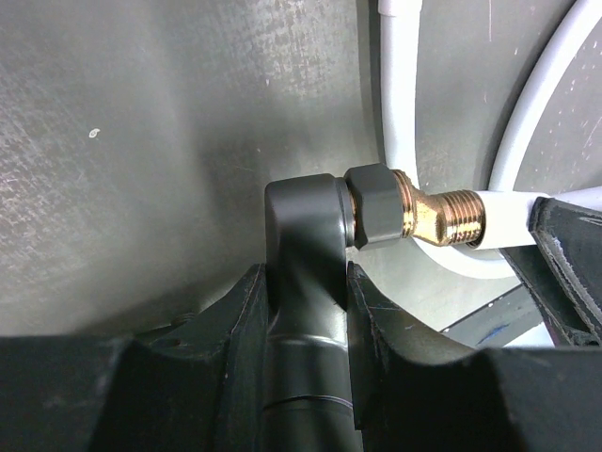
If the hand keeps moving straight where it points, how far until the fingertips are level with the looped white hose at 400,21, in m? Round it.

0.06 m from the fingertips.

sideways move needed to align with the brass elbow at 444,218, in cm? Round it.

Estimate: 5 cm to the right.

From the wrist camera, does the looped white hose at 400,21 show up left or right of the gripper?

Right, judging by the image.

